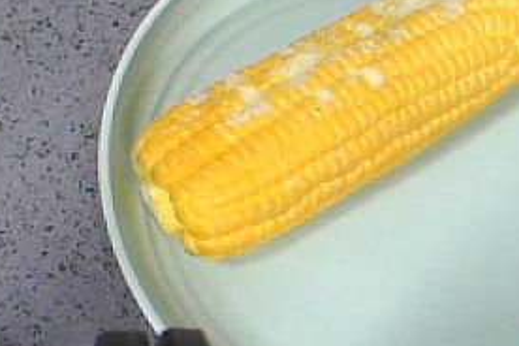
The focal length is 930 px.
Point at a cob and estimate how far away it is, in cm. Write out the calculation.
Pixel: (380, 83)
Edges: (354, 12), (429, 145)
Span in the image = sqrt((429 - 354)^2 + (145 - 12)^2) = 153 px
Real span ≈ 4.6 cm
Depth = focal length * real span / span in the image = 930 * 4.6 / 153 = 28.0 cm
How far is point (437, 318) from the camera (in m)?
0.286
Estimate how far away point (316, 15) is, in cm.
32.4
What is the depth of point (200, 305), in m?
0.276
